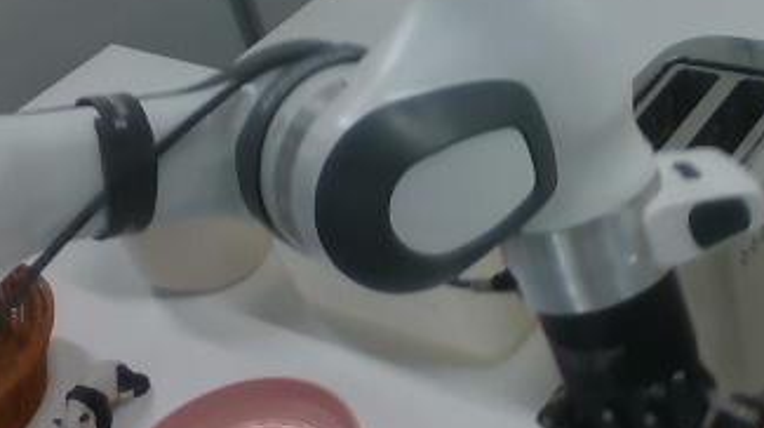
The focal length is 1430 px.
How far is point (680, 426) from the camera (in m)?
0.73
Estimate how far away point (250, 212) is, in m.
0.69
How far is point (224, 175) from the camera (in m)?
0.69
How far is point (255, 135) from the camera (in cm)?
66.4
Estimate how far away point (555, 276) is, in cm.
67.7
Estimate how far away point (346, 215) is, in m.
0.60
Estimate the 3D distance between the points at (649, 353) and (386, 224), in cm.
17.5
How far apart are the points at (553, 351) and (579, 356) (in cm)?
2.0
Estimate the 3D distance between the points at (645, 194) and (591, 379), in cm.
10.2
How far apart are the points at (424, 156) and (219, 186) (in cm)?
14.1
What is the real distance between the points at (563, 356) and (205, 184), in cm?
19.6
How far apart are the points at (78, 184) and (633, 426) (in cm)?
31.2
